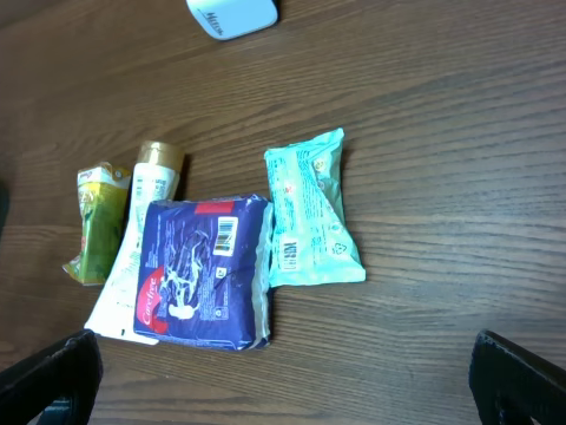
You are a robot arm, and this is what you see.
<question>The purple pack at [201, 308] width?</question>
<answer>12.2 centimetres</answer>
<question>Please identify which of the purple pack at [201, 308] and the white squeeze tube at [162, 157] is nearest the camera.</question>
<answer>The purple pack</answer>
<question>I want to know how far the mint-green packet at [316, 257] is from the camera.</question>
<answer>31.7 centimetres</answer>
